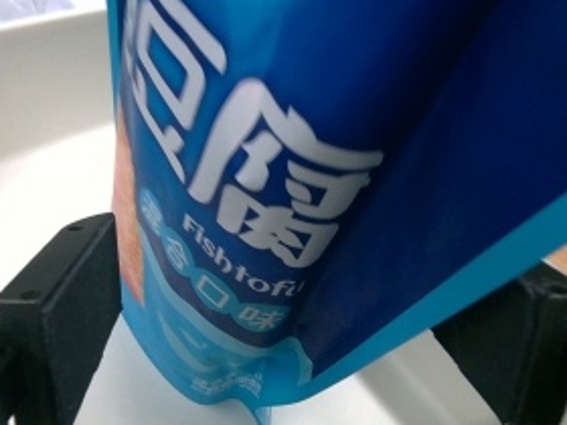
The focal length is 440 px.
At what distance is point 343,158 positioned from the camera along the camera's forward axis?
63mm

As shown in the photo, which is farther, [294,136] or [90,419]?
[90,419]

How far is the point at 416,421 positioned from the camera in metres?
0.217

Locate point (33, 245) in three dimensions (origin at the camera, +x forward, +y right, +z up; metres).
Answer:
(0.217, -0.132, -0.018)

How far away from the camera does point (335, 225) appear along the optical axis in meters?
0.074

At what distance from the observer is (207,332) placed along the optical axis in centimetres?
11.8

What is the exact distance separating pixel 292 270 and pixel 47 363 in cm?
4.7

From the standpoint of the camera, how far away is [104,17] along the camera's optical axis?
22.8cm

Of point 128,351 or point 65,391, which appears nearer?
point 65,391

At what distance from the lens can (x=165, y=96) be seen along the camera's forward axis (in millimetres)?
70

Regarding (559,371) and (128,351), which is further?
(128,351)

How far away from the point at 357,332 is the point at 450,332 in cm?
1.9

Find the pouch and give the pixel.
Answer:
(325,118)

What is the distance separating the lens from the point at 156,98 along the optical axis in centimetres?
7.2

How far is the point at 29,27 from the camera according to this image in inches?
8.07

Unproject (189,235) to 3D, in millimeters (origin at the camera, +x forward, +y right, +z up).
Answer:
(84, -18, -5)

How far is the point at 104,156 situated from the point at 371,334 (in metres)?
0.230
